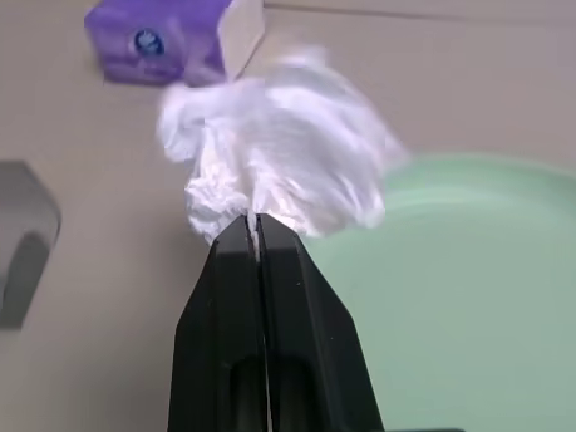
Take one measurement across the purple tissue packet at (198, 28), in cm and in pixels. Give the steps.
Actual size ≈ 14.0 cm
Edges: (97, 50), (262, 16)
Apparent size = √((262 - 97)² + (50 - 16)²) = 168 px
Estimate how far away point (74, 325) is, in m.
0.27
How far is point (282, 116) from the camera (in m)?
0.15
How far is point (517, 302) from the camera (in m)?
0.22
